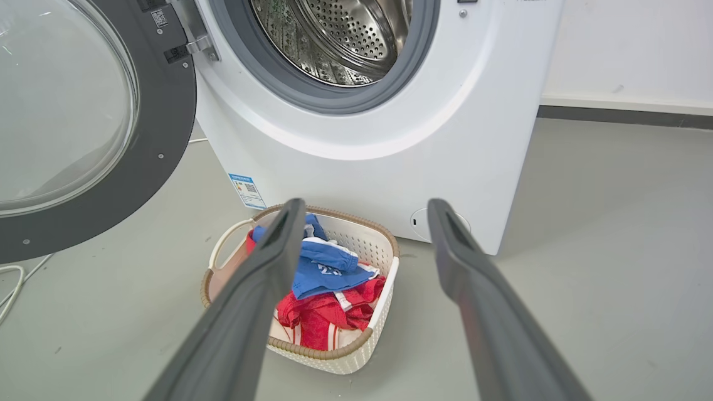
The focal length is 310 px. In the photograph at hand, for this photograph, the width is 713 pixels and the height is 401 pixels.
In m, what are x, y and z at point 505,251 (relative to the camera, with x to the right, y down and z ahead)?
(0.310, 0.106, 0.643)

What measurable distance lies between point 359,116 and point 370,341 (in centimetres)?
34.2

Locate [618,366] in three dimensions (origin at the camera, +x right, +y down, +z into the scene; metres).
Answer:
(0.409, 0.260, 0.468)

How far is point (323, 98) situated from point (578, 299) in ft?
1.886

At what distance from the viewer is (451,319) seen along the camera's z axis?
1.848ft

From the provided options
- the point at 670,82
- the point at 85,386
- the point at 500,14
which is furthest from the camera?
the point at 670,82

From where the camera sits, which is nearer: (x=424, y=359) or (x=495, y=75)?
(x=495, y=75)

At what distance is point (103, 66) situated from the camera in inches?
15.46

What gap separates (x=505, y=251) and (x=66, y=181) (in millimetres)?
754

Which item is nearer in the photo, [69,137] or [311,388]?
[69,137]

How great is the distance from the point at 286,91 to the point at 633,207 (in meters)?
0.780

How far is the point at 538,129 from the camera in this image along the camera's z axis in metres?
0.909

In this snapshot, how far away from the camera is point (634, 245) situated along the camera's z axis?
60.5 centimetres

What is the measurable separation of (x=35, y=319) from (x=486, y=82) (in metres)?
1.046

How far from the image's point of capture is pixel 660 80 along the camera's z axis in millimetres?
772

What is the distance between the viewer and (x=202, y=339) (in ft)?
0.206

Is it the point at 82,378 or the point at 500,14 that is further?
the point at 82,378

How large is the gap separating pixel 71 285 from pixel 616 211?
4.257ft

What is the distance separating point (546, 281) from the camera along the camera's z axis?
0.586 m

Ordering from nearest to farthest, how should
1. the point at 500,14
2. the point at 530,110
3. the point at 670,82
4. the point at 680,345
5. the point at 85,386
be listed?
1. the point at 500,14
2. the point at 530,110
3. the point at 680,345
4. the point at 85,386
5. the point at 670,82

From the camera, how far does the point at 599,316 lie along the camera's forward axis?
525 mm

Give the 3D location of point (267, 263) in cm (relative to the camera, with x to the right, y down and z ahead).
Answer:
(-2.4, 1.7, 8.4)

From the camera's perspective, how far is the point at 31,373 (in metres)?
0.595
